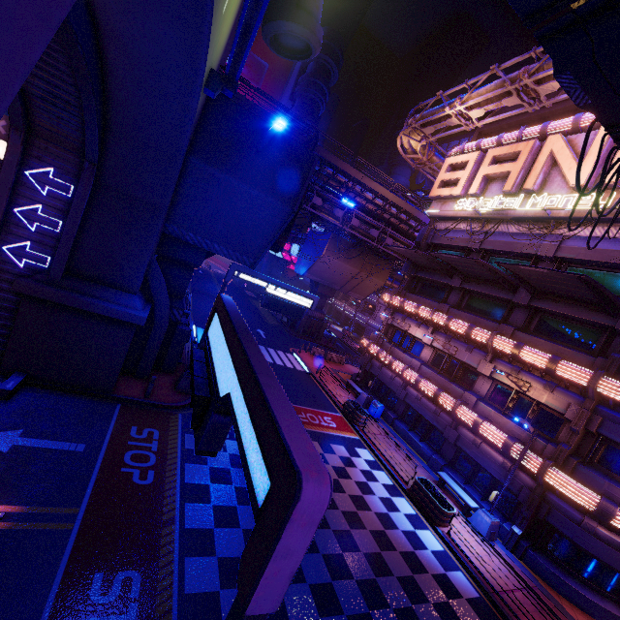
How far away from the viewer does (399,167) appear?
2692 inches

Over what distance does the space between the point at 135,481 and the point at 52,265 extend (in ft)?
27.9

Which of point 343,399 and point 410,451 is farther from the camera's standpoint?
point 343,399

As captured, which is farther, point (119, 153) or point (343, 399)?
point (343, 399)

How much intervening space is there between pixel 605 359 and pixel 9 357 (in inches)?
994

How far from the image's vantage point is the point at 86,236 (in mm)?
12156

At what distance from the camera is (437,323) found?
22.6 metres

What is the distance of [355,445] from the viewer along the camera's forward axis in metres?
19.0

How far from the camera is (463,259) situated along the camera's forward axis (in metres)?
18.0

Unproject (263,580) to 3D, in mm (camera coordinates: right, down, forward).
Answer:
(-296, 1742, 1994)

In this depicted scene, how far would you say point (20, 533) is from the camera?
24.8 feet

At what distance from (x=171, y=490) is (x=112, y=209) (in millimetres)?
10676

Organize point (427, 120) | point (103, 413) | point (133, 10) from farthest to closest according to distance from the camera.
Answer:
point (427, 120)
point (103, 413)
point (133, 10)

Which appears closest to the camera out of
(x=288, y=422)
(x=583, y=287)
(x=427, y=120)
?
(x=288, y=422)

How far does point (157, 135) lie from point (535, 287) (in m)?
19.5

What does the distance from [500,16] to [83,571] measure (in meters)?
93.9

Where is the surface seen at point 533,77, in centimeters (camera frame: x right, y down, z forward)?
(1289, -1339, 1789)

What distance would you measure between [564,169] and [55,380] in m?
26.9

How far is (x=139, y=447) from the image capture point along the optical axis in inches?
461

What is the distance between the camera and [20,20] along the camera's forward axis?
111 centimetres

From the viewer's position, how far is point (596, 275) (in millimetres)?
16250

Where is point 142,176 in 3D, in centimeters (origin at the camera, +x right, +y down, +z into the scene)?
(-644, -513, 1194)

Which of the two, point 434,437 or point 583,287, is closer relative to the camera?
point 583,287
